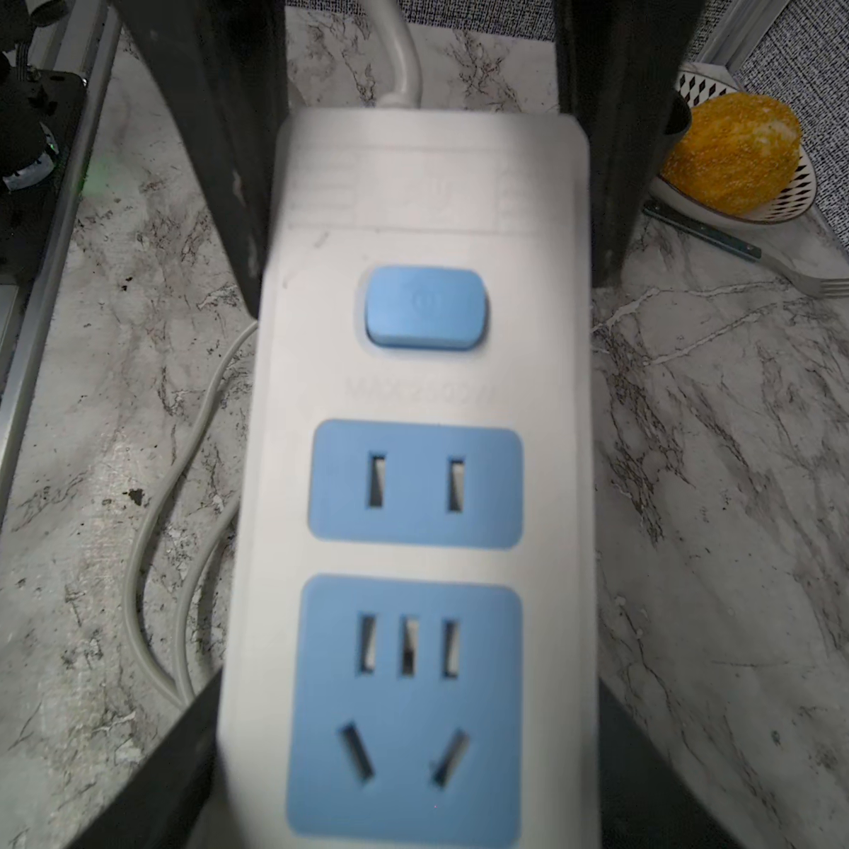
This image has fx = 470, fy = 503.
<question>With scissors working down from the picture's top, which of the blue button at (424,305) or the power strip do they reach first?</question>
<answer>The blue button.</answer>
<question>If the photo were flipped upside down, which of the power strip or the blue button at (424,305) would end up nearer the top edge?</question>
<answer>The power strip.</answer>
